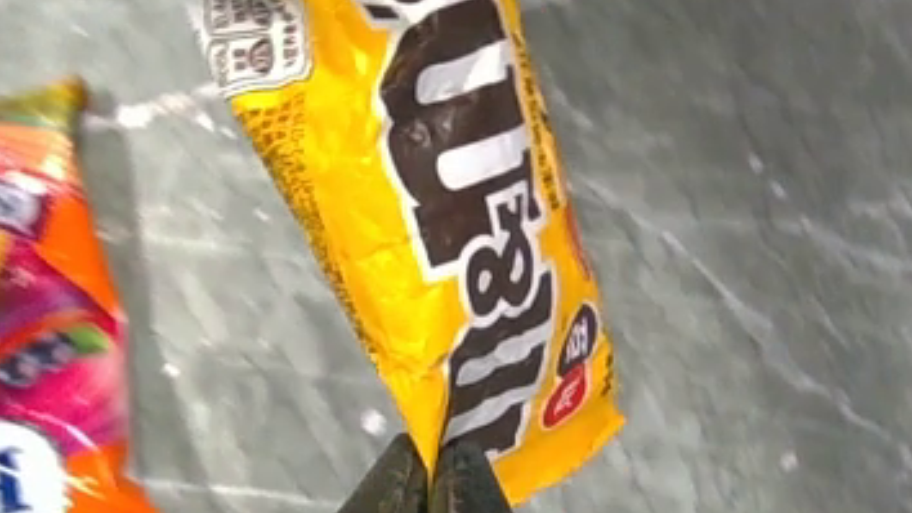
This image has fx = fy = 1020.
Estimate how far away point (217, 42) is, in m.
0.133
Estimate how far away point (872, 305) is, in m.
0.314
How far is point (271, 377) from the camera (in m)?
0.326
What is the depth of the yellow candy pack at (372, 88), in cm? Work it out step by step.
Real size ≈ 3.9 cm
Endpoints: (260, 156), (517, 3)
Apparent size = √((517 − 260)² + (156 − 3)²) = 299 px
Distance = focal length × real size ÷ apparent size = 1020 × 3.9 ÷ 299 = 13.3 cm
